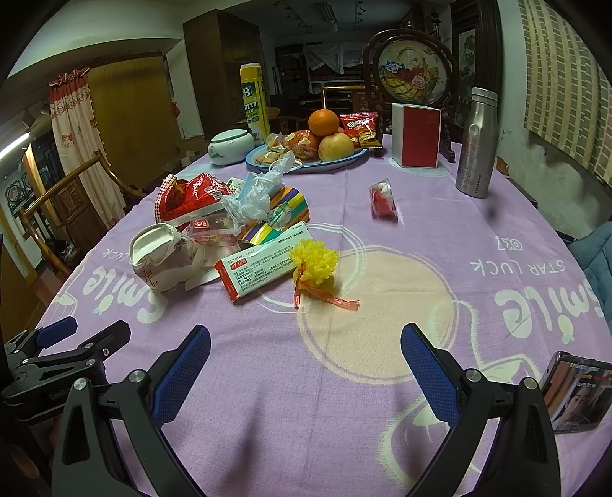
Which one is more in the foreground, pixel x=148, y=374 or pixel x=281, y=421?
Pixel x=148, y=374.
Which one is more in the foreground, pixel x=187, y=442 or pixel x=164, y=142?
Pixel x=187, y=442.
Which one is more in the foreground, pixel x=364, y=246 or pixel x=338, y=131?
Pixel x=364, y=246.
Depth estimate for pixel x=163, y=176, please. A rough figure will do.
Approx. 1.90 m.
